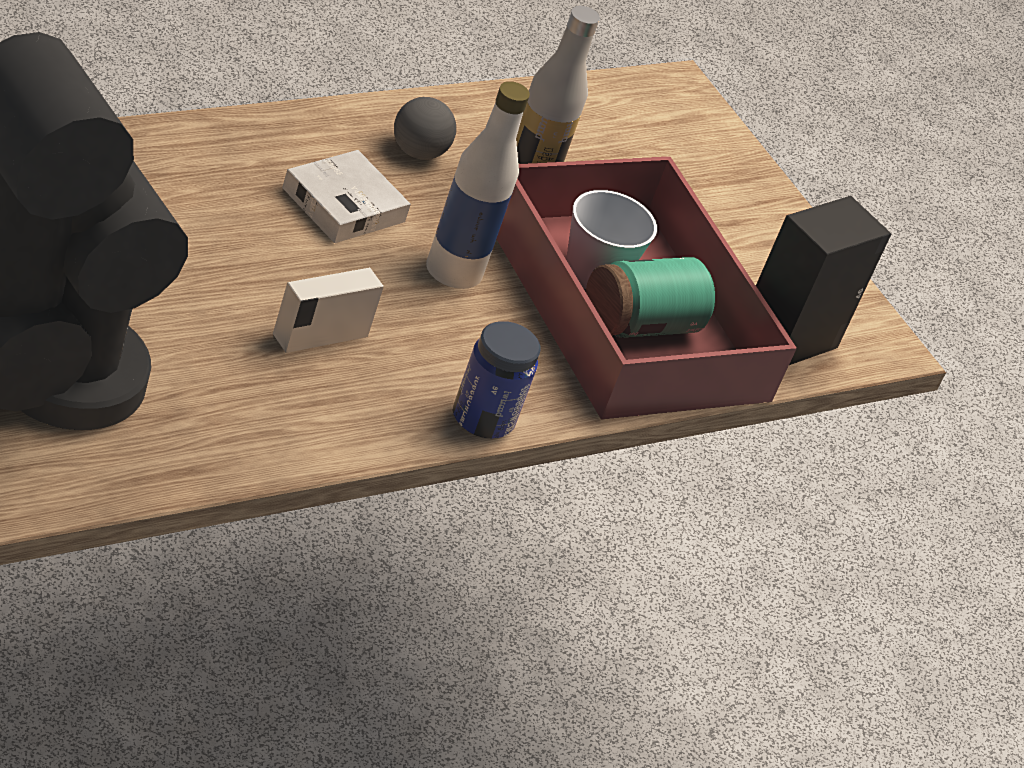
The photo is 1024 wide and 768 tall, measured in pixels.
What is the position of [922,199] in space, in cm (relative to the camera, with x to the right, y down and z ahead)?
(66.4, -29.8, 433.4)

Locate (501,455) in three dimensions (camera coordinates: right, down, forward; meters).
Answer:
(-0.010, 0.068, 2.560)

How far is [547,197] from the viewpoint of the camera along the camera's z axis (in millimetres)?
2820

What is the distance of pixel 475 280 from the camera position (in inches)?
107.18

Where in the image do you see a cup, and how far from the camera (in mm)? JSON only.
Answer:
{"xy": [607, 231], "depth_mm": 2800}

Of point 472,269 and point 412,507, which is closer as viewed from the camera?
point 472,269

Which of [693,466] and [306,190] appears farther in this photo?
[693,466]

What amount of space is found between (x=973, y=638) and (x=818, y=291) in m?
1.048

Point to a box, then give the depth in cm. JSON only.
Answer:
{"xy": [346, 196], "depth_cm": 273.8}

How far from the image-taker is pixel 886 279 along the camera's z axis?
4147mm

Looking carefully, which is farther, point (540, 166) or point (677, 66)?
point (677, 66)

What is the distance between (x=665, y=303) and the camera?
8.814ft

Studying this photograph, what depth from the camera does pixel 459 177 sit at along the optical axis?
8.686ft

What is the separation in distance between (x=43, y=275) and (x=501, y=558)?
127.2cm

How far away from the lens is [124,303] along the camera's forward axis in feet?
7.695

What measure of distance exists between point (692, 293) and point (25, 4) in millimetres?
1714

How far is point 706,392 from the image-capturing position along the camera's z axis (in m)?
2.668

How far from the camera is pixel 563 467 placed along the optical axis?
11.907 ft

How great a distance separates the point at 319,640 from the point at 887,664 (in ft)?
2.523
